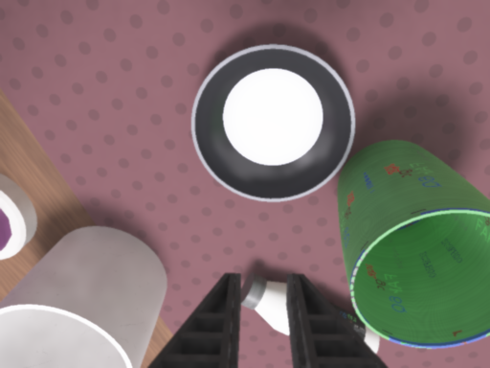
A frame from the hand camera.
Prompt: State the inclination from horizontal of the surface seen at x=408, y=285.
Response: Approximately 87°

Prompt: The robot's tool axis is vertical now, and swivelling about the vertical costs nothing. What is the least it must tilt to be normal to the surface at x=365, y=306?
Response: Approximately 89°

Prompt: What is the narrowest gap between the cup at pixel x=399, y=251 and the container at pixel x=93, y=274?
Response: Approximately 7 in

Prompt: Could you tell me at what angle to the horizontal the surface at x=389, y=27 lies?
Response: Approximately 0°

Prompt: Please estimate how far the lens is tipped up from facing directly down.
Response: Approximately 27°

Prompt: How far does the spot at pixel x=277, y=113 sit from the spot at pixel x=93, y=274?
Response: Approximately 7 in

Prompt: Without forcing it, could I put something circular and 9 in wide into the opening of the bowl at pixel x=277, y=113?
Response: Nope

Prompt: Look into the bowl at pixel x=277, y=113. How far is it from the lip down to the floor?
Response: Approximately 1 in

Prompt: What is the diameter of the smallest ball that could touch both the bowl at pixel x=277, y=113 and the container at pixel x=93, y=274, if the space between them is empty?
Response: Approximately 4 in

